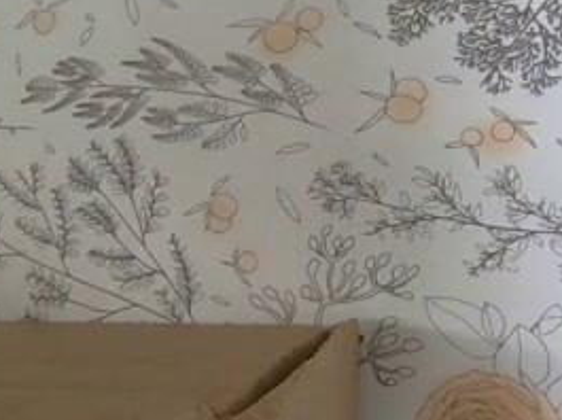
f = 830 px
In this image, the depth of the surface at (200, 268) is roughly 11 inches.
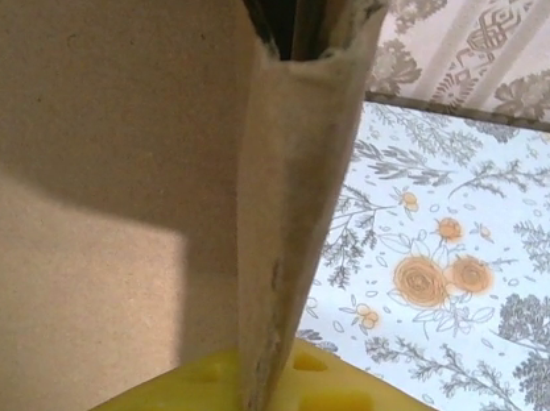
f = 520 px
In this image, the depth of the surface at (548, 13) is roughly 16 inches.
